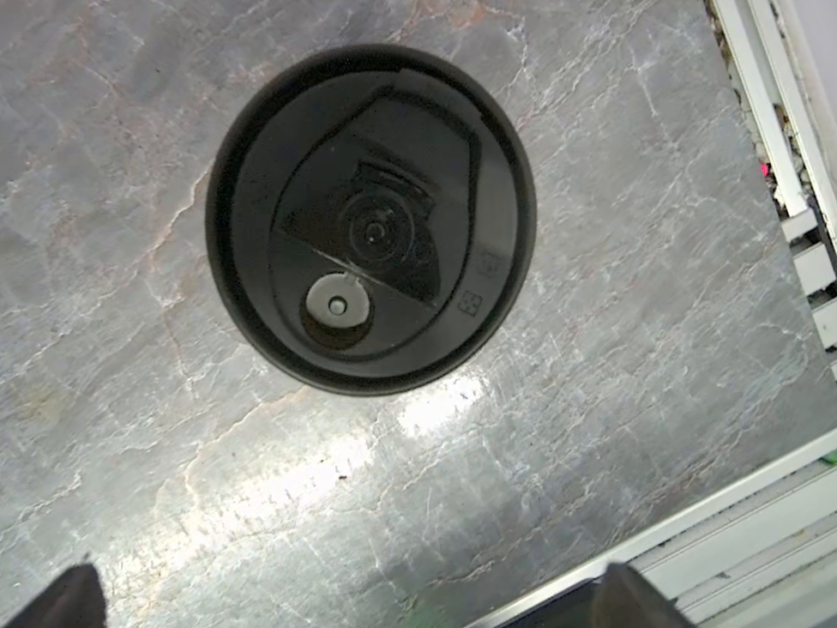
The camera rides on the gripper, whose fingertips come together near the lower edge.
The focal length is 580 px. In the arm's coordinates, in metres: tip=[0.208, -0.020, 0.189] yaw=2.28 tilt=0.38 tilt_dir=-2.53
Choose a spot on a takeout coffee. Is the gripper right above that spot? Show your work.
Takeout coffee: pixel (371, 220)
Where the gripper would land: (326, 348)
Offset right in the picture ≈ 0.009 m
Offset up in the picture ≈ 0.057 m
Picture right, in the arm's axes = (cos(yaw), sin(yaw)) = (cos(2.28), sin(2.28)) = (-0.651, 0.759)
Picture up, in the arm's axes = (-sin(yaw), cos(yaw)) = (-0.759, -0.651)
Move = offset right × picture right + offset up × picture up = 0.009 × (-0.651, 0.759) + 0.057 × (-0.759, -0.651) = (-0.049, -0.030) m
Target = tip + move = (0.208, -0.020) + (-0.049, -0.030) = (0.159, -0.050) m
Distance to move = √((-0.049)² + (-0.030)²) = 0.057 m
Lined up (within 0.02 m)? 0.057 ≥ 0.02, so no
